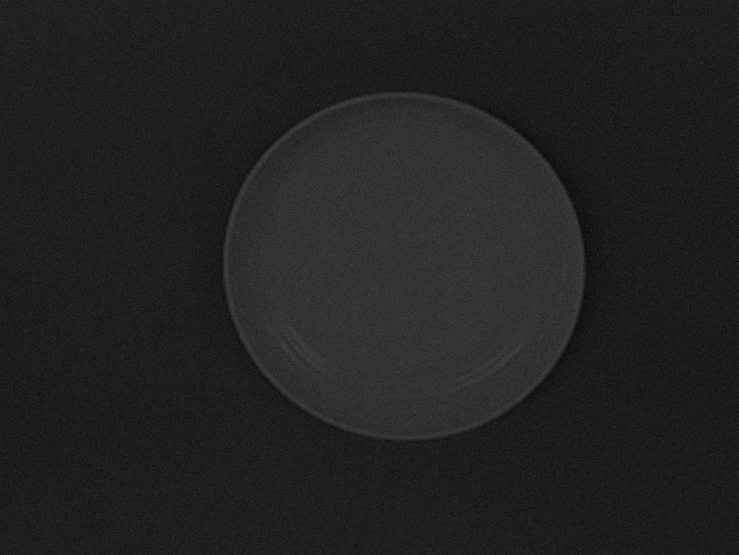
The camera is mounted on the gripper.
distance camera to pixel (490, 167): 56cm
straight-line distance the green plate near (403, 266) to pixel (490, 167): 8cm
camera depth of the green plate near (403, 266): 58cm
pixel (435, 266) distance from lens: 58cm
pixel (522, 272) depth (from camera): 57cm
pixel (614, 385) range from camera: 59cm
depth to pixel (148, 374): 62cm
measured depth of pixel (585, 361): 59cm
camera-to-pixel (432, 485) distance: 62cm
